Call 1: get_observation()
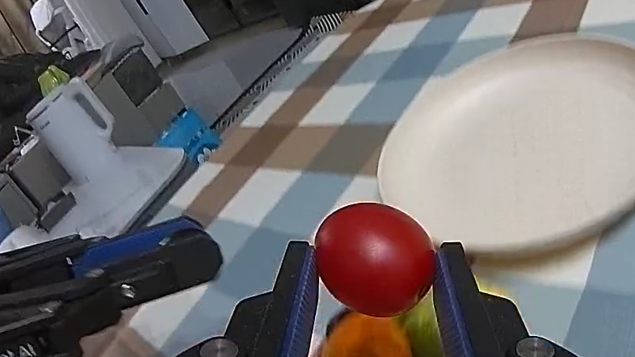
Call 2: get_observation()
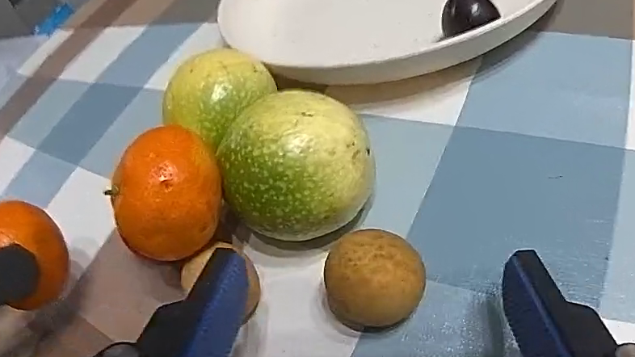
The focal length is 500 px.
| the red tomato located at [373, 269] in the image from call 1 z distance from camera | 5 in |
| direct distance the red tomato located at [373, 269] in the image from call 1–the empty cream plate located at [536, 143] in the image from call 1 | 9 in |
